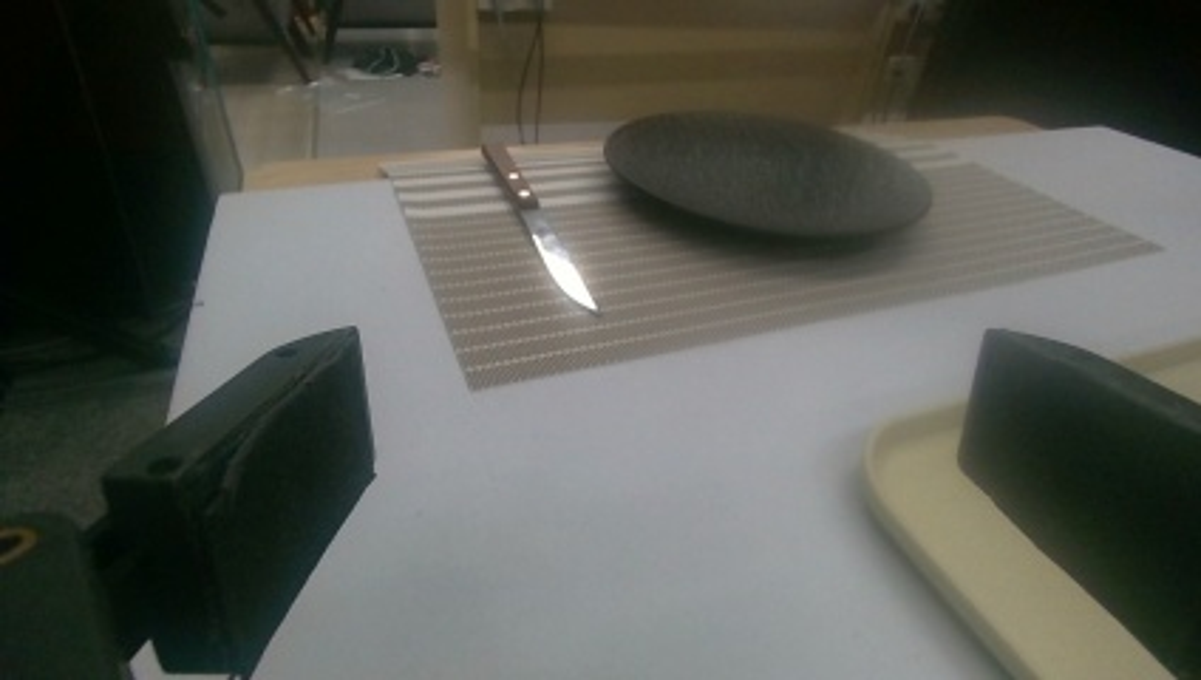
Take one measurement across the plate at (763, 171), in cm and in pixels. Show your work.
Physical span ≈ 20.4 cm
Edges: (604, 147), (931, 202)
Span in pixels = √((931 − 604)² + (202 − 147)²) = 332 px
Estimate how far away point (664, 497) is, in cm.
20.5
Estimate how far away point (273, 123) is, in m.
2.369
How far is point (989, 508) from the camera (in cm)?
20.7
